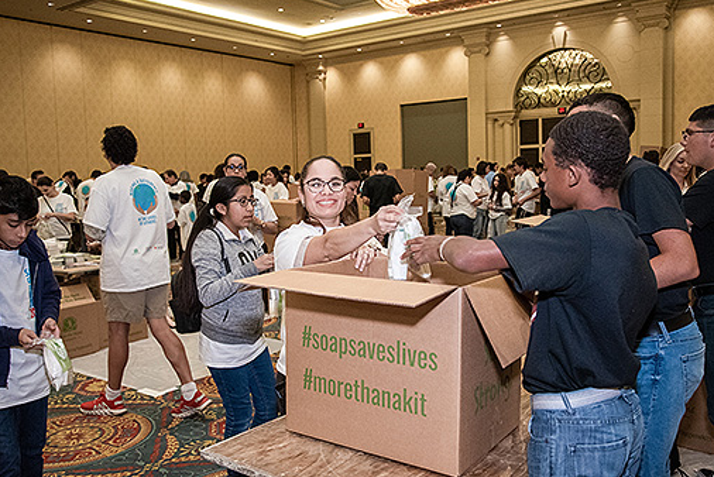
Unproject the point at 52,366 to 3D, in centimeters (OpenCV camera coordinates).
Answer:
(-106, 44, 221)

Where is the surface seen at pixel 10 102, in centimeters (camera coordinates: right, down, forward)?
(-704, -277, 1288)

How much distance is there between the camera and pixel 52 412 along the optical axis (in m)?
4.13

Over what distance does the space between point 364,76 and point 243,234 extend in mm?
15088

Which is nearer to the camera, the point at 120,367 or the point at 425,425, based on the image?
the point at 425,425

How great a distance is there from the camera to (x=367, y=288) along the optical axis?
1391 millimetres

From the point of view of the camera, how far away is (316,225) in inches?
88.6

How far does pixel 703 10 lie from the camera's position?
480 inches

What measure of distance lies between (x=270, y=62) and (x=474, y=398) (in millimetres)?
17625

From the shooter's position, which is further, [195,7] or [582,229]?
[195,7]

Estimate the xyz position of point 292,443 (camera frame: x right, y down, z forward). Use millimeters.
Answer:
(-167, 534, 1653)

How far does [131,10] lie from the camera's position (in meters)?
12.9

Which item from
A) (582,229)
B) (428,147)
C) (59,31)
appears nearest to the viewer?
(582,229)

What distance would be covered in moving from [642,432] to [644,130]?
1265 centimetres

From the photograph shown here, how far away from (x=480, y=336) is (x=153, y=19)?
13.7 meters

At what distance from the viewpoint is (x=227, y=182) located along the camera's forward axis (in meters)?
2.76

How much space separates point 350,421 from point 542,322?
1.74 ft

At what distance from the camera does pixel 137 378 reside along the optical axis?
4746 millimetres

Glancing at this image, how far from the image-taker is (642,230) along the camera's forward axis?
1894mm

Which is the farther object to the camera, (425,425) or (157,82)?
(157,82)

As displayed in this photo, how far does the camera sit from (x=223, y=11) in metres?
14.6

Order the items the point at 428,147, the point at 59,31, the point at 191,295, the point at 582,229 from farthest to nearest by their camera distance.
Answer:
the point at 428,147, the point at 59,31, the point at 191,295, the point at 582,229

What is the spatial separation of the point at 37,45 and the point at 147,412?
1175 cm
